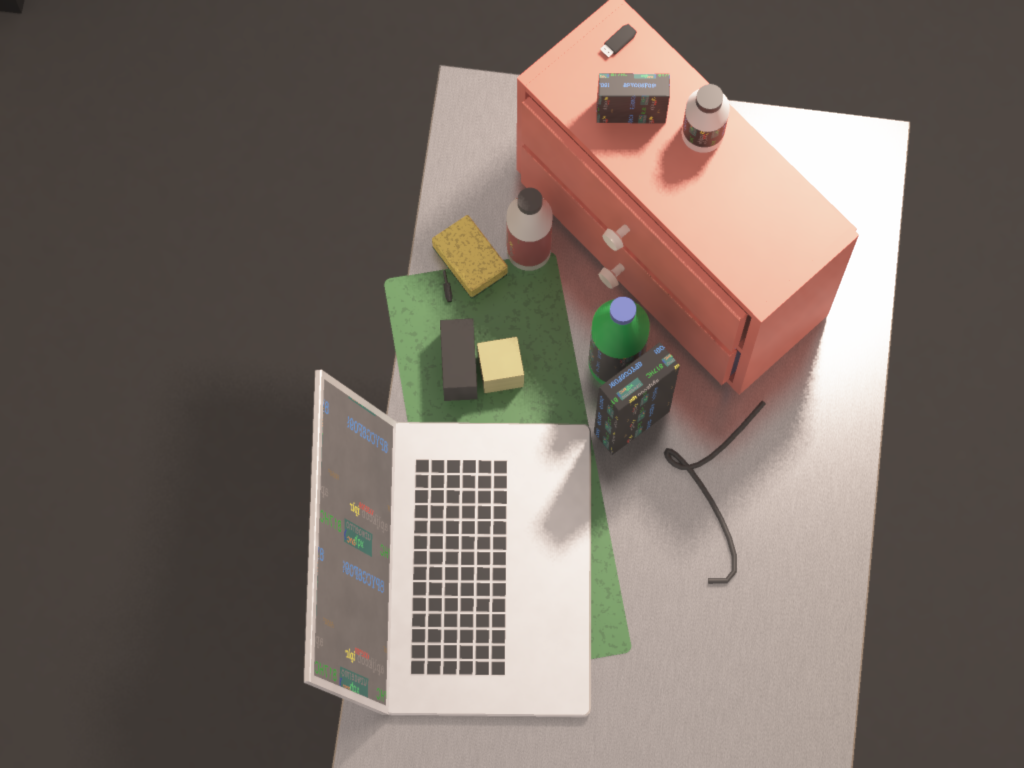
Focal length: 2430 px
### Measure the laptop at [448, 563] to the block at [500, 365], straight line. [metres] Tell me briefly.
I'd say 0.25 meters.

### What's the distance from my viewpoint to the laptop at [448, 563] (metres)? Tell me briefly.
That's 2.91 meters.

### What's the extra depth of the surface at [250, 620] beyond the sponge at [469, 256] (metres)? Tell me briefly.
Roughly 0.76 meters.

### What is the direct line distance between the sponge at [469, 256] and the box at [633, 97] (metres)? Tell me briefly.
~0.38 meters

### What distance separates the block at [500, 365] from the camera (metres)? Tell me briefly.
Roughly 2.95 meters.

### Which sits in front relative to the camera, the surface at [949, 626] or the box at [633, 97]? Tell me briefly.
It looks like the box at [633, 97] is nearer.

